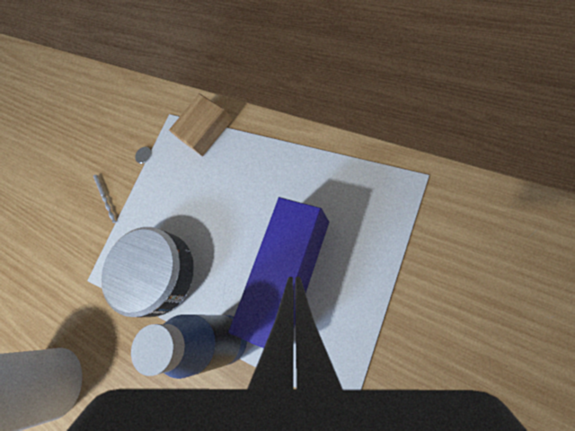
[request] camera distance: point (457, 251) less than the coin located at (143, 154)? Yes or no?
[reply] Yes
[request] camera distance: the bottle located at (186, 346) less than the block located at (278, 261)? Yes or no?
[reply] Yes
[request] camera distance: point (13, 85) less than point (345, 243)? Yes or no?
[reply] No
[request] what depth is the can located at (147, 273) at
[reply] About 12in
